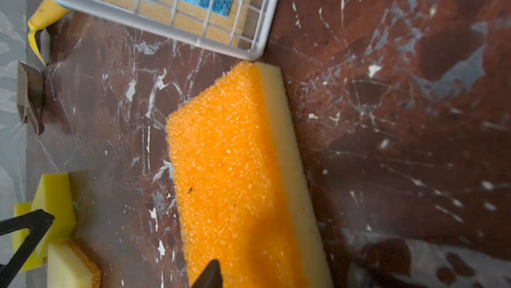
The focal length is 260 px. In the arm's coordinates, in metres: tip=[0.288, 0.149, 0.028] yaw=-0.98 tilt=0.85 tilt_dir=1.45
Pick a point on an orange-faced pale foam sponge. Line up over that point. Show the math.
Orange-faced pale foam sponge: pixel (245, 212)
Where the gripper would land: (277, 272)
Gap right in the image ≈ -0.016 m
Gap up in the image ≈ 0.018 m
Image right, in the arm's axes = (cos(yaw), sin(yaw)) = (cos(-0.98), sin(-0.98)) = (0.557, -0.830)
Image up, in the arm's axes = (-sin(yaw), cos(yaw)) = (0.830, 0.557)
Move = gap right · image right + gap up · image up = -0.016 · (0.557, -0.830) + 0.018 · (0.830, 0.557) = (0.006, 0.023) m
Target = tip + move = (0.288, 0.149) + (0.006, 0.023) = (0.294, 0.172) m
Distance to move = √(0.006² + 0.023²) = 0.024 m
Lined up before moving (within 0.02 m)? 0.024 ≥ 0.02, so no
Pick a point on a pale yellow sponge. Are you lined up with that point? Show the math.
Pale yellow sponge: pixel (74, 274)
Where the gripper would land: (277, 272)
Gap right in the image ≈ -0.261 m
Gap up in the image ≈ -0.081 m
Image right, in the arm's axes = (cos(yaw), sin(yaw)) = (cos(-0.98), sin(-0.98)) = (0.557, -0.830)
Image up, in the arm's axes = (-sin(yaw), cos(yaw)) = (0.830, 0.557)
Move = gap right · image right + gap up · image up = -0.261 · (0.557, -0.830) + (-0.081) · (0.830, 0.557) = (-0.213, 0.172) m
Target = tip + move = (0.288, 0.149) + (-0.213, 0.172) = (0.075, 0.321) m
Distance to move = √((-0.213)² + 0.172²) = 0.274 m
Lined up (within 0.02 m)? 0.274 ≥ 0.02, so no
